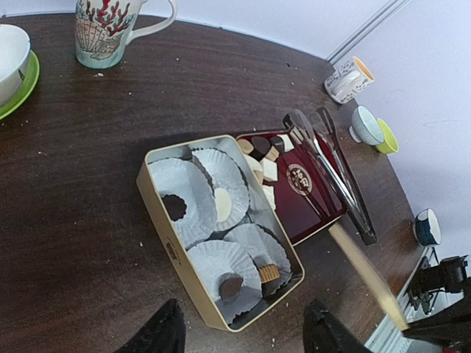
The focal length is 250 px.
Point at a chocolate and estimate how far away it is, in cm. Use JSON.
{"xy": [175, 205], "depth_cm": 24.9}
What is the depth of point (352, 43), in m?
0.727
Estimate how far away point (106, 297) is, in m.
0.193
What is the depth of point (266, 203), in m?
0.286
